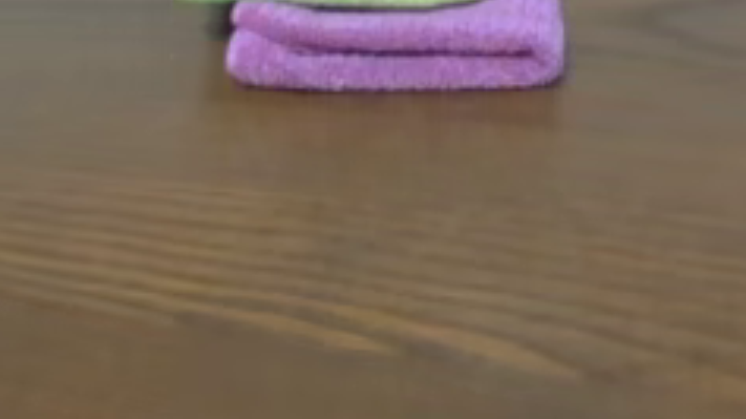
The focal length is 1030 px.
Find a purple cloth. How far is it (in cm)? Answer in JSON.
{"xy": [483, 45], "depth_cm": 44.2}
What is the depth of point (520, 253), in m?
0.368
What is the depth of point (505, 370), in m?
0.325
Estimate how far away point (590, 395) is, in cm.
31.5
